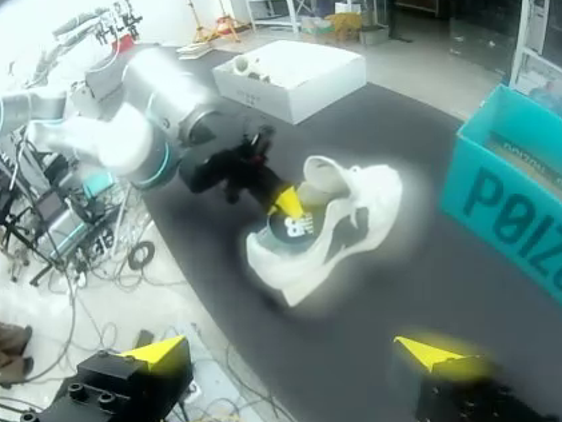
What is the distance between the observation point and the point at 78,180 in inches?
78.16

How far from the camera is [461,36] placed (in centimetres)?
248.4

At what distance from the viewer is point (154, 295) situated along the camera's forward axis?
133.7cm

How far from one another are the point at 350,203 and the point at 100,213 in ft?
6.454

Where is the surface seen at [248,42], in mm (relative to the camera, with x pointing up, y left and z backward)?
(2687, 527, -3882)

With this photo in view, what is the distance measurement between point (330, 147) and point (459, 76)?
2716mm

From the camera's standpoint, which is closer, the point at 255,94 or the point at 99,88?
the point at 255,94

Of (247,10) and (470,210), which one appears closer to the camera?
(470,210)

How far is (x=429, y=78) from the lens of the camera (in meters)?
2.269

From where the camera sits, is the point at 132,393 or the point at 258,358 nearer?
the point at 132,393

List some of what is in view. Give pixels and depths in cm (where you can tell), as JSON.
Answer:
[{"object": "white shoe", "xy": [338, 238], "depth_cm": 36.4}, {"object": "teal shoebox", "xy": [542, 229]}, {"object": "white box", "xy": [289, 76], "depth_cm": 80.0}]

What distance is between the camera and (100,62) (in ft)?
9.760

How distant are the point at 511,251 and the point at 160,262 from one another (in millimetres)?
1557

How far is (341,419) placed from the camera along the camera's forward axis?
0.273 m

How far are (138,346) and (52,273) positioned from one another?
1195 mm

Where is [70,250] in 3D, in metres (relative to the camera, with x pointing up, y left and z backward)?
(-0.237, 1.529, -1.609)

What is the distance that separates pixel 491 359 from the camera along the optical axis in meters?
0.264

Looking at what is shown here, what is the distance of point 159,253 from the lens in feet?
4.962
